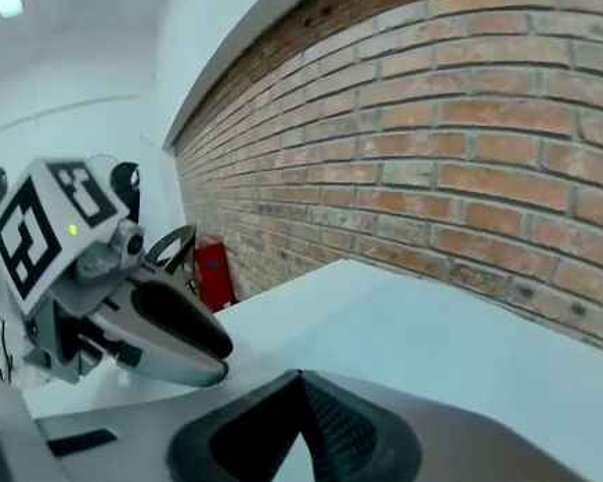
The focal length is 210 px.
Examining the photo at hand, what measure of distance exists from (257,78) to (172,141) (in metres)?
1.749

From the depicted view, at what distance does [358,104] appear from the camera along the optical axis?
43.9cm

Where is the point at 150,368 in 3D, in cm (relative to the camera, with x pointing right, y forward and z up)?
(-10.0, 10.4, -8.0)

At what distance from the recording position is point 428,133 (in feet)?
1.130

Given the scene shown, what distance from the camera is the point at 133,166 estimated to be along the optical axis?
3.987 ft

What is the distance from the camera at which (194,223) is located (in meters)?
2.008

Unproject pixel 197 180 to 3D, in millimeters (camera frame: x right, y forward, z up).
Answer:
(-841, 1593, 506)

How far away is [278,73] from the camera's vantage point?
612mm

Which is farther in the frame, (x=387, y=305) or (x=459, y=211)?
(x=459, y=211)

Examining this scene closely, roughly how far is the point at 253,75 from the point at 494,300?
1.022 metres

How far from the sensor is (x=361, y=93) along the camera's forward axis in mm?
426

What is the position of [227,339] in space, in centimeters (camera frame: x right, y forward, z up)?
(-6.5, 16.4, -8.4)

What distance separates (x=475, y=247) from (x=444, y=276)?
3.40 inches

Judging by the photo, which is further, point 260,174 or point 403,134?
point 260,174

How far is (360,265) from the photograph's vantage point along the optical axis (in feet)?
1.188

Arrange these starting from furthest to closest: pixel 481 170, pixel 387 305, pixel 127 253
pixel 481 170 > pixel 387 305 > pixel 127 253

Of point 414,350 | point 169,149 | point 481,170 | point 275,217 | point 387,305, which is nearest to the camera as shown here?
point 414,350

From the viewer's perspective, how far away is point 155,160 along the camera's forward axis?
6.730 feet

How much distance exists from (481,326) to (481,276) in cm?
18.6

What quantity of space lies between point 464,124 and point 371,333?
0.379m

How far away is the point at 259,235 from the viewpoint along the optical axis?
0.948 m

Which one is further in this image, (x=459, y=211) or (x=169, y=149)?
(x=169, y=149)

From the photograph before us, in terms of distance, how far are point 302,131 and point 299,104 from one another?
8.6cm
